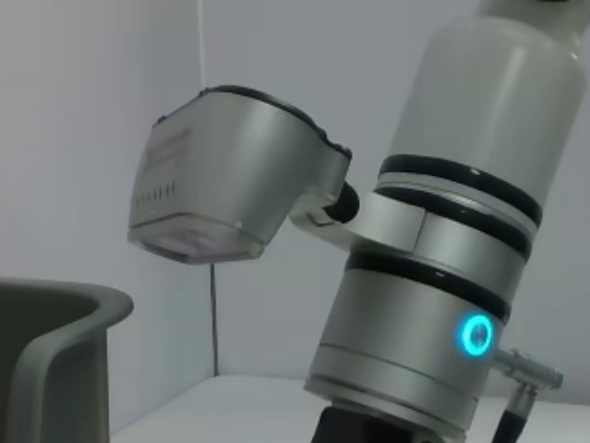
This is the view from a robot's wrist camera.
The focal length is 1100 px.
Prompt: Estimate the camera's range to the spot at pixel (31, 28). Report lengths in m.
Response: 0.701

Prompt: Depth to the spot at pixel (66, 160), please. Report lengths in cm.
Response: 73.5

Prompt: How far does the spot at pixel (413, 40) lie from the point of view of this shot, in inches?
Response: 33.5

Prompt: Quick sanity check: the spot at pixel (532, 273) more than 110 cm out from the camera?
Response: No

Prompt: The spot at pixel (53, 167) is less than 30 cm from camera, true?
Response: No

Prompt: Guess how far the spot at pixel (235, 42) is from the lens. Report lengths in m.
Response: 0.895

